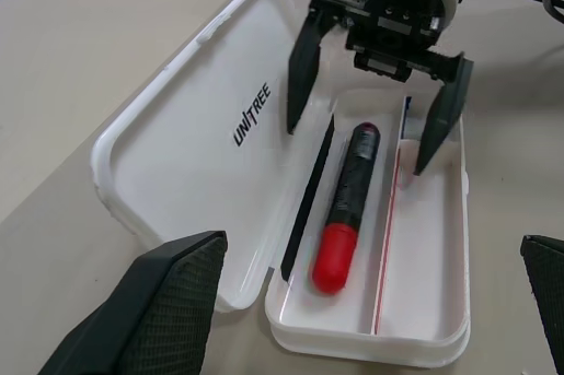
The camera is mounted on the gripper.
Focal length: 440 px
I'd like to know the width of the red marker at (344,207).
Answer: 1.7 cm
